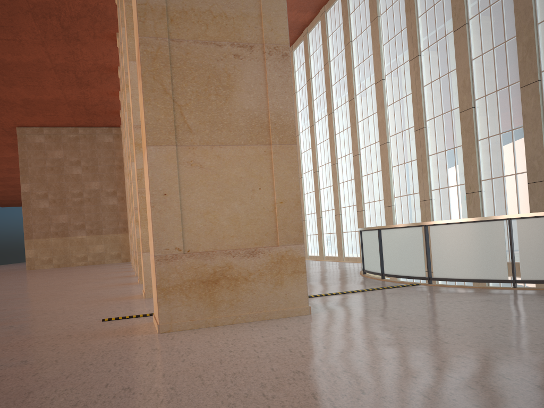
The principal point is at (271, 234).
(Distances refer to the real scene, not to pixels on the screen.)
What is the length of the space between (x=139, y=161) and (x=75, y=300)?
17.2 ft

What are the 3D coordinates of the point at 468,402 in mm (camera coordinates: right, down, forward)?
(1778, 1518, 4259)

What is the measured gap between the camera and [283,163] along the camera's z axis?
9.63m

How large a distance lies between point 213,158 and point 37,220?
55230 mm

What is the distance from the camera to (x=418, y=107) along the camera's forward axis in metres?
23.0

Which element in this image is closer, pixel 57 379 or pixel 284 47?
pixel 57 379

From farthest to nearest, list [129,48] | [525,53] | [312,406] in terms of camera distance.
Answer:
[525,53] → [129,48] → [312,406]

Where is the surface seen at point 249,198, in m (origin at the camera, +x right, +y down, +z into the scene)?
(-0.44, -0.73, 9.42)

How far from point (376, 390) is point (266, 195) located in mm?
5448

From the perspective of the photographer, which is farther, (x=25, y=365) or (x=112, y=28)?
(x=112, y=28)

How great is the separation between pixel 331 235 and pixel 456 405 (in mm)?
30009

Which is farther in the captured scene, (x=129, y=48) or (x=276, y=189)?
(x=129, y=48)

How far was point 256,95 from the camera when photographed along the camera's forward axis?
9.53m

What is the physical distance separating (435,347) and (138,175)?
37.7ft

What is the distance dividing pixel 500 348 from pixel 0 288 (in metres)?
26.8

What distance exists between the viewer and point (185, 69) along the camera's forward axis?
29.9 ft

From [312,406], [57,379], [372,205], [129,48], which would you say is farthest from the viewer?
[372,205]

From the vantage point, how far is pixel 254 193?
31.0ft

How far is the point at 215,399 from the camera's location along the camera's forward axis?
15.9 ft

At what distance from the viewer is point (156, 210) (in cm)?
884

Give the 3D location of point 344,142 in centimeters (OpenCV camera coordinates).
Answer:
(478, -608, 3102)

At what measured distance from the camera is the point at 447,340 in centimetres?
661

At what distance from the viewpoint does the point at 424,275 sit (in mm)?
13350
